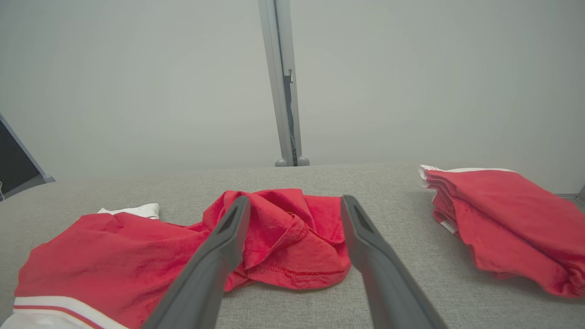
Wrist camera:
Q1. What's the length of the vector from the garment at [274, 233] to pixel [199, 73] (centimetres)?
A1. 60.1 centimetres

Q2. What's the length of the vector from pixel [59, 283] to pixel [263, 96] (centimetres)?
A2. 57.7 centimetres

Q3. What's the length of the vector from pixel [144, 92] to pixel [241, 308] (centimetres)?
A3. 72.5 centimetres

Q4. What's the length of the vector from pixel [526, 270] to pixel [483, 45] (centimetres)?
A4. 59.9 centimetres

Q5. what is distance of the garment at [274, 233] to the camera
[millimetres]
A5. 207 millimetres

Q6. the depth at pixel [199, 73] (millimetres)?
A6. 630 millimetres

